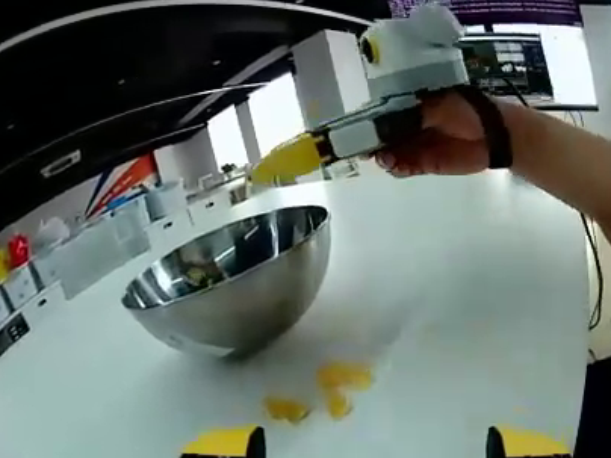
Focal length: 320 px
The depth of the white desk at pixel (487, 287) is 242 mm.
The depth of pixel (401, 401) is 163 mm.
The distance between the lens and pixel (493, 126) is 220 mm.
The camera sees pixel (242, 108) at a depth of 5697 mm.
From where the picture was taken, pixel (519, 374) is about 144 mm away.
